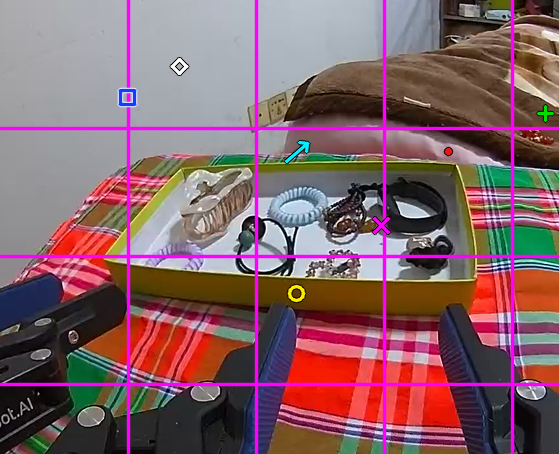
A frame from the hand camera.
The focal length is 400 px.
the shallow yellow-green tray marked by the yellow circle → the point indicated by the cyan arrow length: 39.2 centimetres.
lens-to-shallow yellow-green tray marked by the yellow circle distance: 25.3 centimetres.
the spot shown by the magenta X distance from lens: 32.0 centimetres.
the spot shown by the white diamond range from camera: 103.8 centimetres.
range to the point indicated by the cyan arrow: 60.4 centimetres.
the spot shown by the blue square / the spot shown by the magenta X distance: 87.5 centimetres.
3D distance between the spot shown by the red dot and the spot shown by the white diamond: 84.1 centimetres.
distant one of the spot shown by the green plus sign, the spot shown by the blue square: The spot shown by the blue square.
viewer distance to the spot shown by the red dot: 46.4 centimetres.
